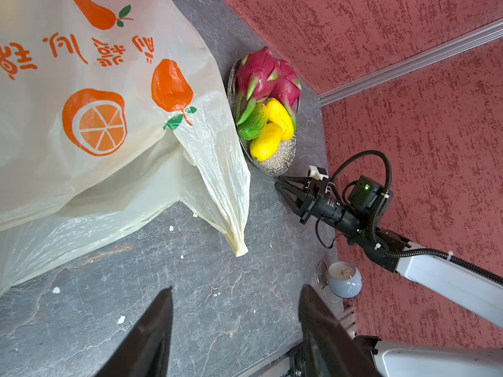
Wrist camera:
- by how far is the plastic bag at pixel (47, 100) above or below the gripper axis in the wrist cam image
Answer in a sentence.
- To line the gripper up with the plastic bag at pixel (47, 100) in its own frame, it must move 0.049 meters up.
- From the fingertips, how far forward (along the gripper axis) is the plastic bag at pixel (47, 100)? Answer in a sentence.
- The approach-axis offset between the TCP and the plastic bag at pixel (47, 100) is 0.110 meters.
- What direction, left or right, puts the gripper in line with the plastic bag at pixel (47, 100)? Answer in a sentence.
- In the photo, the plastic bag at pixel (47, 100) is found to the left of the gripper.
